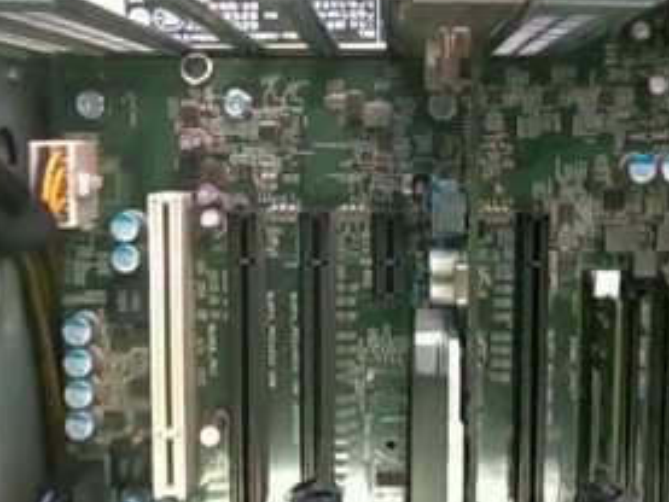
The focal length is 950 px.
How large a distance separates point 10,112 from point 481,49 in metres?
0.13

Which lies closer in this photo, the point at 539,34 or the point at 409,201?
the point at 539,34

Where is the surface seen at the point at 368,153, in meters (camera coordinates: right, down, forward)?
(0.010, -0.028, 0.271)

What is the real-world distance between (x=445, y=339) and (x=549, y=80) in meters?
0.10

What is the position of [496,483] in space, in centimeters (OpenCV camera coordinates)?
(4.8, 6.8, 27.9)

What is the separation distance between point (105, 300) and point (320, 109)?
0.271 ft

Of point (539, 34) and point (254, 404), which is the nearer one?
point (539, 34)

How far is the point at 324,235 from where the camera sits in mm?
273

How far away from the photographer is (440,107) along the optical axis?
10.51 inches

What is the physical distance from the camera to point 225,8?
186 millimetres

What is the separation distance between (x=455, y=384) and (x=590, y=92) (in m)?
0.10

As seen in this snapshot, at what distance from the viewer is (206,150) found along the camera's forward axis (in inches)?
10.80

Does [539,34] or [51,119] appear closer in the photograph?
[539,34]

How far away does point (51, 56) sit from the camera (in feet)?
0.89

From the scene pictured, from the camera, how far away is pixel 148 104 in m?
0.27

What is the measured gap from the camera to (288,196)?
10.79 inches

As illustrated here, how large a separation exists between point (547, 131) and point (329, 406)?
3.99 inches

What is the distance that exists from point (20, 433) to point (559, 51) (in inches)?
7.13

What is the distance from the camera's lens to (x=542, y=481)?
0.28 m

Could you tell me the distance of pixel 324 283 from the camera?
0.27m

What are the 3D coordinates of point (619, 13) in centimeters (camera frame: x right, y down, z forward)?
(5.2, -4.3, 16.7)
